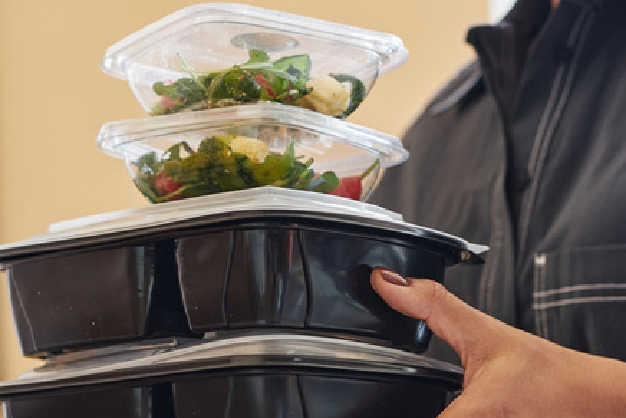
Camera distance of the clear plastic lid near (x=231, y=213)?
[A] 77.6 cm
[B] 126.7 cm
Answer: A
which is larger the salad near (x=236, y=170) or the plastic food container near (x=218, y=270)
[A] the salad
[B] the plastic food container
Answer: B
